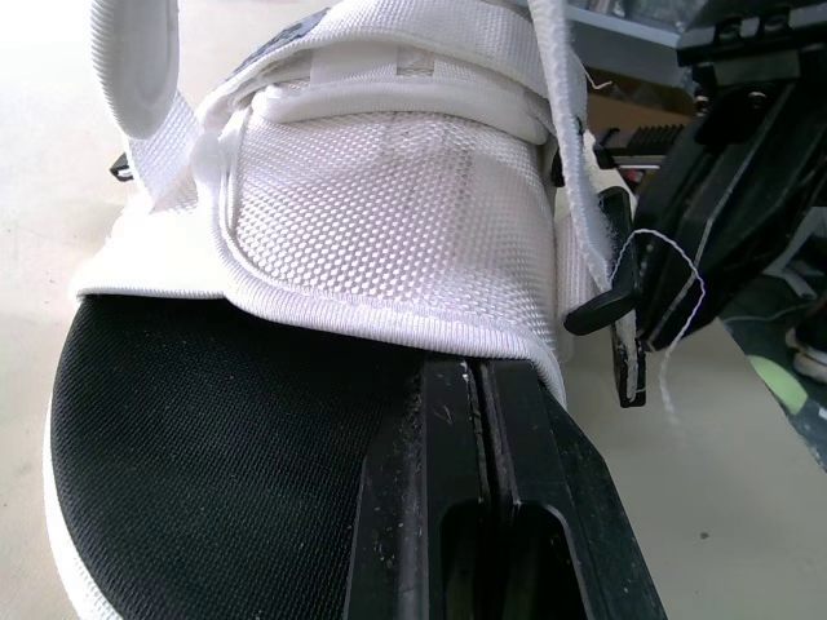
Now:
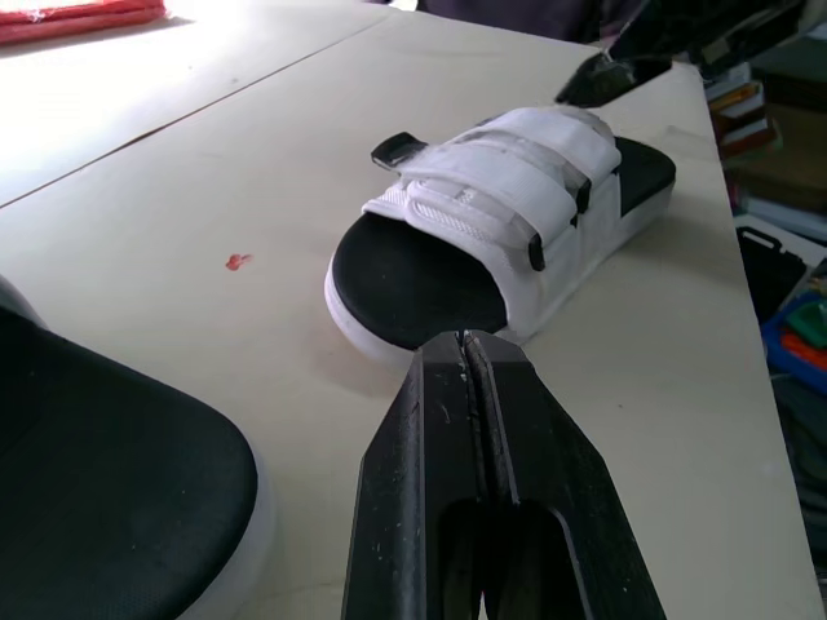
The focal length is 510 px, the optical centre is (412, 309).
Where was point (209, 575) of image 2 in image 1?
out of view
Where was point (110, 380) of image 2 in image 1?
out of view
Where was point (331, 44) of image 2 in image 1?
out of view
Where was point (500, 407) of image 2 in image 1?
on the gripper
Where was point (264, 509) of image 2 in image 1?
out of view
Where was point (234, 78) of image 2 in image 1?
out of view
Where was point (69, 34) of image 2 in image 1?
out of view
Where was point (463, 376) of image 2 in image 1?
on the gripper
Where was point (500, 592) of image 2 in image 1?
on the gripper
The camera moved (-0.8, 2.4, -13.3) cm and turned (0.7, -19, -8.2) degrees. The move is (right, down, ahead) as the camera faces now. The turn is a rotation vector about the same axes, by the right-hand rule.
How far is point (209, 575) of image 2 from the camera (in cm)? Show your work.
Same point in image 1: out of view, so can't triangulate
Depth ~ 12.7 cm
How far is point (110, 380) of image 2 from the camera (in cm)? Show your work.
Same point in image 1: out of view, so can't triangulate
Depth ~ 17.1 cm
